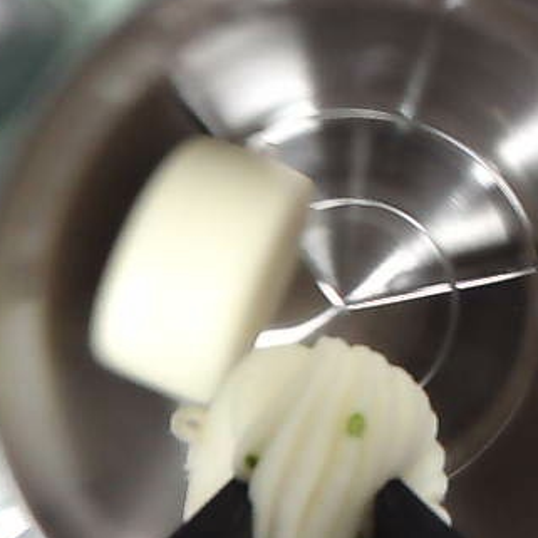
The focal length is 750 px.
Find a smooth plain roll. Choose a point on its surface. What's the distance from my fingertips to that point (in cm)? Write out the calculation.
Where the fingertips would meet: at (316, 495), depth ≈ 12.3 cm
Smooth plain roll: at (201, 262), depth ≈ 17.1 cm
Forward = object depth - fingertip depth = 17.1 - 12.3 = 4.8 cm
Right of the fingertips ≈ -2.6 cm
Down from the fingertips ≈ -4.1 cm
Total distance = sqrt(forward^2 + right^2 + down^2) = sqrt(4.8^2 + (-2.6)^2 + (-4.1)^2) = 6.8 cm
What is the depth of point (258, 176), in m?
0.175
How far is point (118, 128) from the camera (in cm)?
15.8
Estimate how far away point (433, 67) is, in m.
0.174
